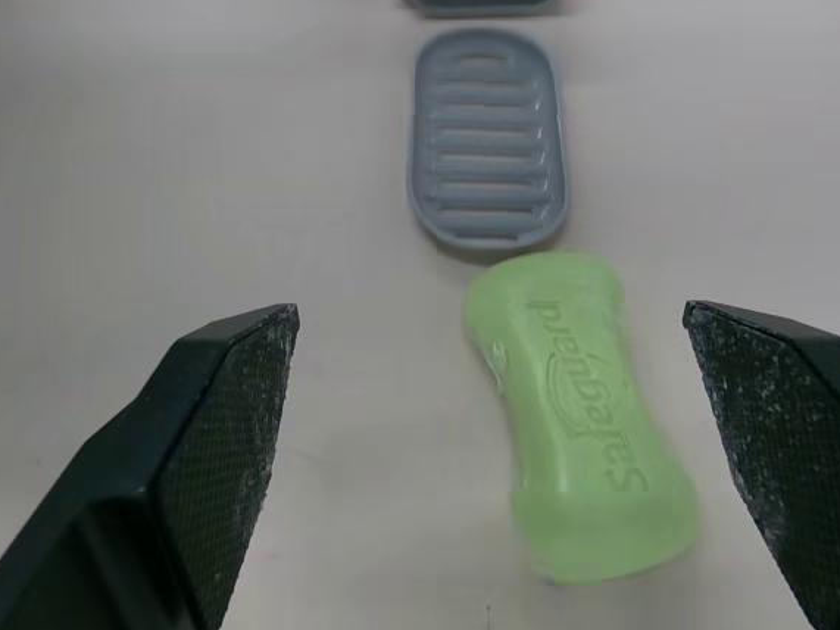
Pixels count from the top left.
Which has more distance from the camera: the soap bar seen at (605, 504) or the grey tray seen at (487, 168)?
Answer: The farther one is the grey tray.
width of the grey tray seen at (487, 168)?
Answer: Something like 5.5 cm.
